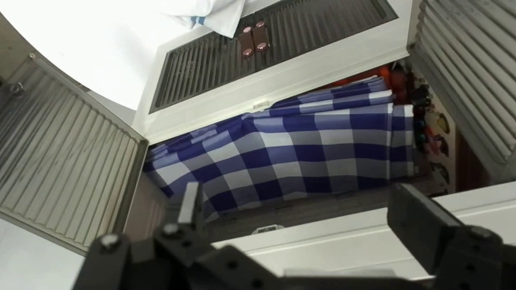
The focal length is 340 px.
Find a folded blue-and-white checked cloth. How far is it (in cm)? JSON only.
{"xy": [303, 147], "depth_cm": 51.6}
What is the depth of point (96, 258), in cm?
10.0
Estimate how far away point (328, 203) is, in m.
0.604
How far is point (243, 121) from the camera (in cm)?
48.3
